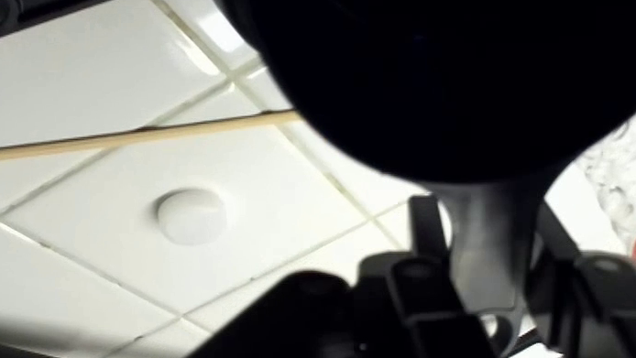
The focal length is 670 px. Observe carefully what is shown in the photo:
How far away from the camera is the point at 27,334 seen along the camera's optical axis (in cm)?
33.4

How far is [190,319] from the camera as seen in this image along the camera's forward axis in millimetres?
351

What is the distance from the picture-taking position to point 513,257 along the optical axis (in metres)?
0.135

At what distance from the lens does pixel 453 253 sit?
5.36 inches

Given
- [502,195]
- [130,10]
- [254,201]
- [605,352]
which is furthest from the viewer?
[254,201]

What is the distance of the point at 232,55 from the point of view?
0.228 m

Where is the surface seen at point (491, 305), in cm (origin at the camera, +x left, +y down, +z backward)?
(-3.8, 2.8, -14.5)

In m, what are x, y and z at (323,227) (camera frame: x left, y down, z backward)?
(-0.003, 0.023, -0.315)

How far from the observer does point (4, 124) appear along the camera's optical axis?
0.232m

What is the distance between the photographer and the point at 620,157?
0.620 feet

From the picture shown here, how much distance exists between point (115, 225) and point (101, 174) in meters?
0.033

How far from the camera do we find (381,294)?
0.126 m

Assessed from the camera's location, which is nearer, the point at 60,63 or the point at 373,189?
the point at 60,63

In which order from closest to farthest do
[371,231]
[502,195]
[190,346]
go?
[502,195] → [371,231] → [190,346]

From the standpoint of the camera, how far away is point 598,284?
11.8cm

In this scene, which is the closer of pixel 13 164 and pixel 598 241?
pixel 13 164

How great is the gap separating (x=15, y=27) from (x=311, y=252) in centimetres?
17.3

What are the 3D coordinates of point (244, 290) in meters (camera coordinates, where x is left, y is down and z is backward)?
(0.037, 0.056, -0.342)

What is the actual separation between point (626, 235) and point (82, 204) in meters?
0.198

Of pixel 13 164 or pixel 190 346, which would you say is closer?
pixel 13 164

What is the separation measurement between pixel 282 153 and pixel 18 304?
14.4 centimetres

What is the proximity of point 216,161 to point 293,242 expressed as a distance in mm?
70

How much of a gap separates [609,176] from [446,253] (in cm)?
8.4
